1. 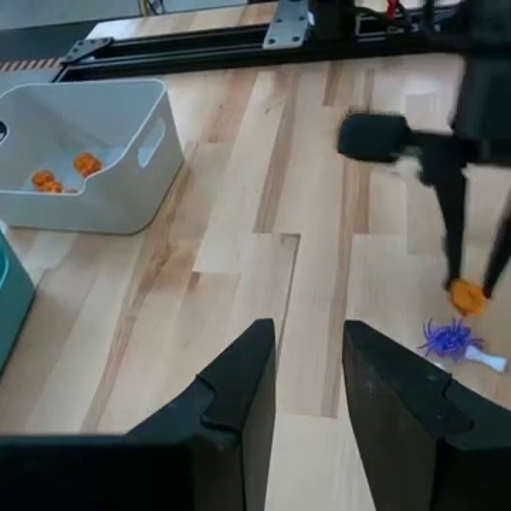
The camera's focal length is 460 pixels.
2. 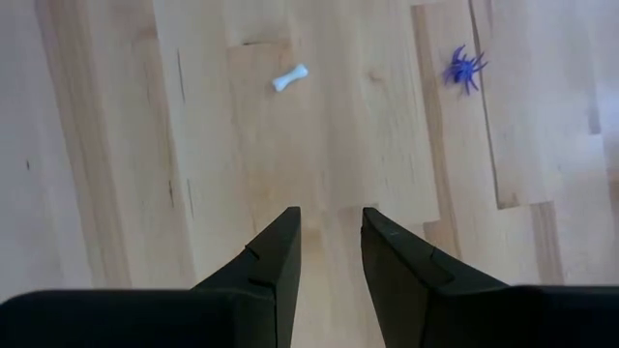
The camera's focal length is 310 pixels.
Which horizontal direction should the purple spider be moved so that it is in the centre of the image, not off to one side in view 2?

left

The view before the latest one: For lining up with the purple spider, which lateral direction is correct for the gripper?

right

